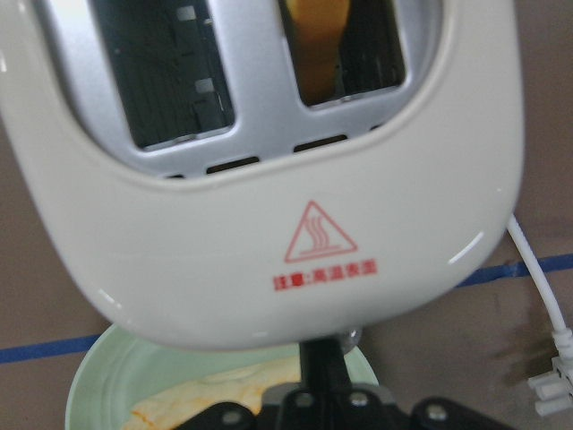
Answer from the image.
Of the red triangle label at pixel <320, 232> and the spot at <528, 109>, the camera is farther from the spot at <528, 109>.
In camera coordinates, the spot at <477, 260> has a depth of 0.106 m.
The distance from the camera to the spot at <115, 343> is 0.252 m.
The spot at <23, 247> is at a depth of 0.257 m.
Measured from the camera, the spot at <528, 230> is 0.261 m away.
